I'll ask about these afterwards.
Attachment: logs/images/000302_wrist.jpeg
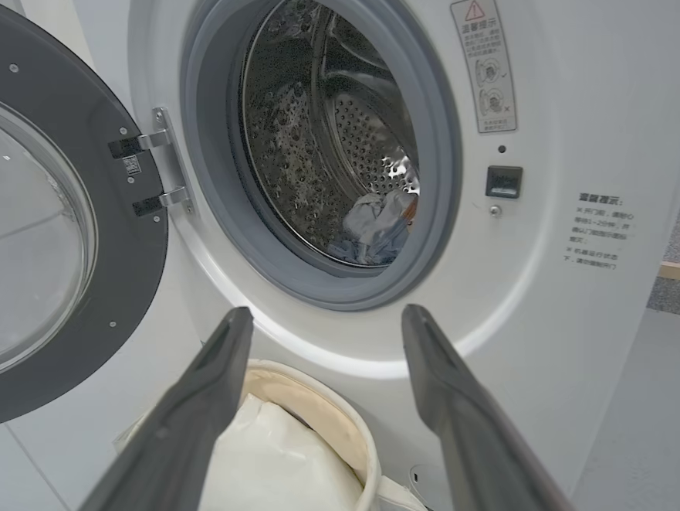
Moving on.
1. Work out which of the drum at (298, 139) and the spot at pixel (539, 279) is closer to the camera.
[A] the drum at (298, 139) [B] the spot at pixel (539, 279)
[B] the spot at pixel (539, 279)
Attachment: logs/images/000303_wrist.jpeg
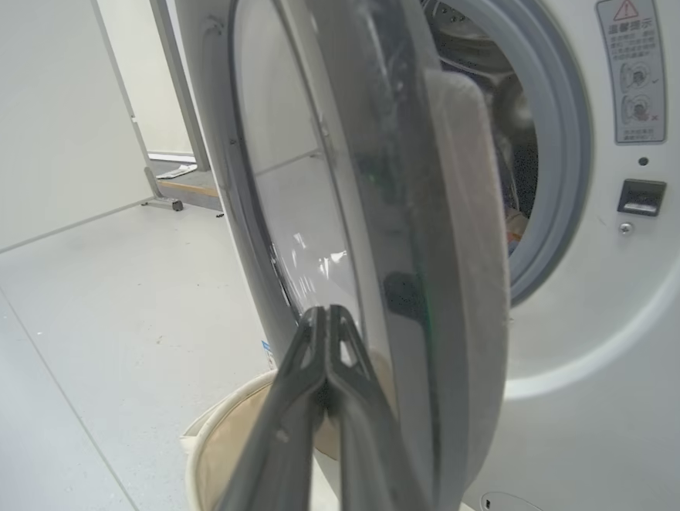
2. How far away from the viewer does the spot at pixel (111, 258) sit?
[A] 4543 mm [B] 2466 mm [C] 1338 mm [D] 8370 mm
[C] 1338 mm
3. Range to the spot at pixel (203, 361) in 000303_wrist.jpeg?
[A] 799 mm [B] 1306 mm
[A] 799 mm
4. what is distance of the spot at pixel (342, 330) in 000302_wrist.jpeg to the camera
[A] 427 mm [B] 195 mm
[A] 427 mm
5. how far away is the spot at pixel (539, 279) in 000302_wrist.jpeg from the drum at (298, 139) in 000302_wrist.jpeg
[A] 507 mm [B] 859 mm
[A] 507 mm
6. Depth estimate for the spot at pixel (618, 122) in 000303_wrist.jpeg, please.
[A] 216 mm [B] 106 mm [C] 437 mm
[A] 216 mm
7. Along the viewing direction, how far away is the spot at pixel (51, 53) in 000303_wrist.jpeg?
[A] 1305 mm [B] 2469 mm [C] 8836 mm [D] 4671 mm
[A] 1305 mm
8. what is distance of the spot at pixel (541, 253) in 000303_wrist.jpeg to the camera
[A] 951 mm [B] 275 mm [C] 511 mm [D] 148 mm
[B] 275 mm
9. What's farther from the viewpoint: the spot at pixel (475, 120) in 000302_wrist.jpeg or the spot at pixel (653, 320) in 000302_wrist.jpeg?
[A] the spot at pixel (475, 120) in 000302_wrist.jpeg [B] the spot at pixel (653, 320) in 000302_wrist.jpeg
[B] the spot at pixel (653, 320) in 000302_wrist.jpeg
